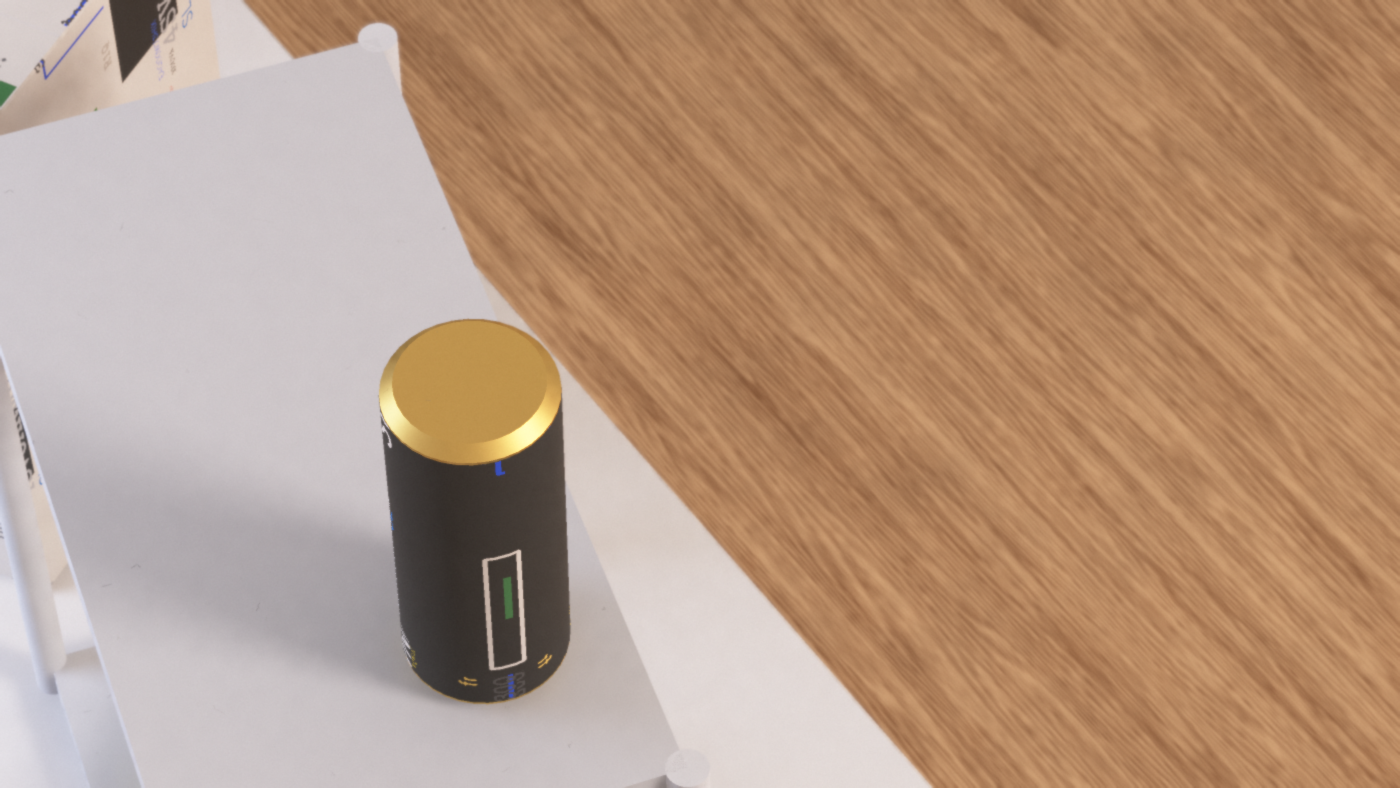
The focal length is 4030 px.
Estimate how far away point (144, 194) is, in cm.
138.4
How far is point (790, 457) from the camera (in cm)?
250.3
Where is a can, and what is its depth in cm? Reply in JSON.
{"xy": [477, 508], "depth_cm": 117.1}
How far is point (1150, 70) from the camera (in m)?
2.701
